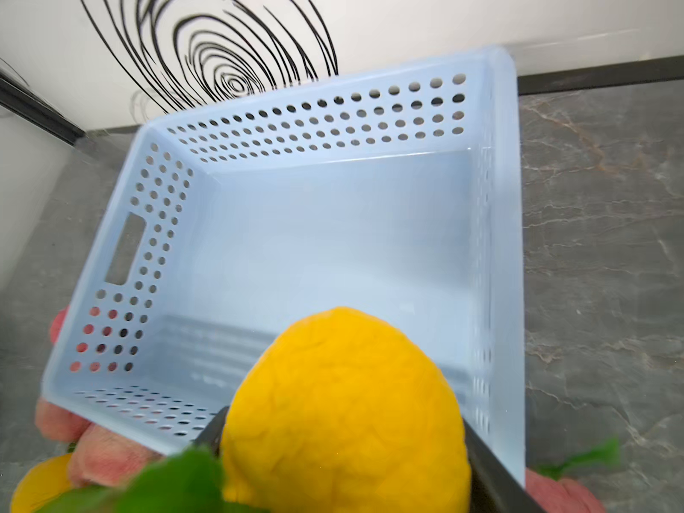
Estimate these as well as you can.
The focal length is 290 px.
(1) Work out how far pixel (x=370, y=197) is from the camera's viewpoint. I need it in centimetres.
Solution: 26 cm
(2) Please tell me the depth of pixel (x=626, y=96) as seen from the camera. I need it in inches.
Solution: 9 in
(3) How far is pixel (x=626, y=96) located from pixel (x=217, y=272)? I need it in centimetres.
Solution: 38 cm
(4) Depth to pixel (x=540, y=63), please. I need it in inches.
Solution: 10 in
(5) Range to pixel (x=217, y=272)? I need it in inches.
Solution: 12 in
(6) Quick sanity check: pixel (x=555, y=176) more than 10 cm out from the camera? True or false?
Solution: true
